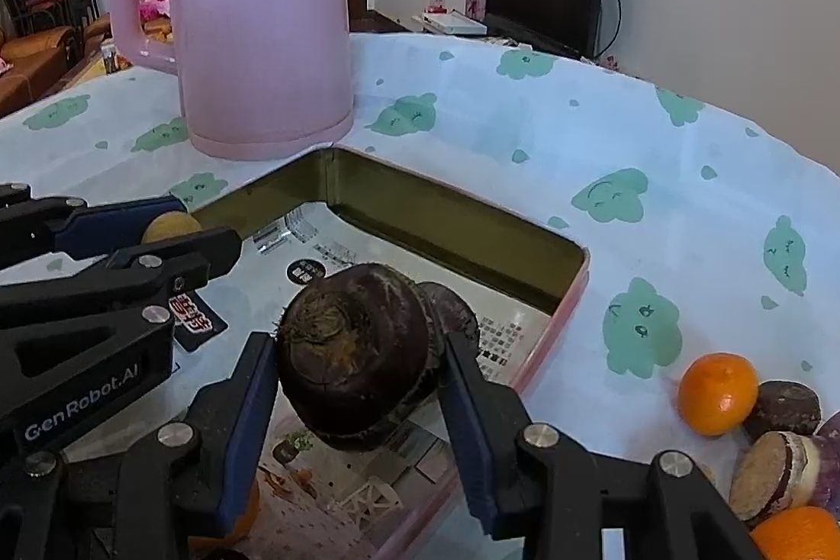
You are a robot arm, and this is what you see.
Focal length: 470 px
open gripper how much for the dark purple round fruit? (Unit: m) Round it.
About 0.04 m.
please estimate depth for the dark purple round fruit
(Unit: m) Round it.
About 0.10 m.
